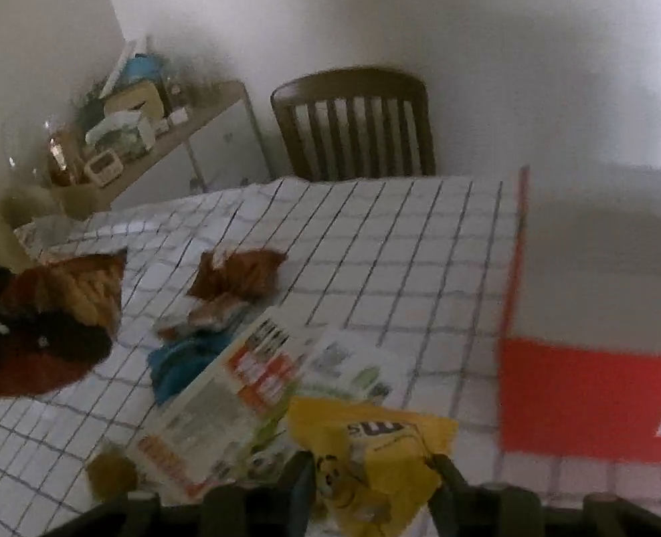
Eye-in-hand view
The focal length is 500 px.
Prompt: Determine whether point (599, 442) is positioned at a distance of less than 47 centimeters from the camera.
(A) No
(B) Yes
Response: (B)

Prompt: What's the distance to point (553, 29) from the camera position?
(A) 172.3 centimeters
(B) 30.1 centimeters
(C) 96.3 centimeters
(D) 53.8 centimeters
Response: (C)

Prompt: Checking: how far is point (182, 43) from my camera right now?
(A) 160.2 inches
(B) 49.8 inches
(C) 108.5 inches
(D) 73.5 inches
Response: (B)

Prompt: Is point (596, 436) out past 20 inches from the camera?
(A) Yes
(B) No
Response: (B)

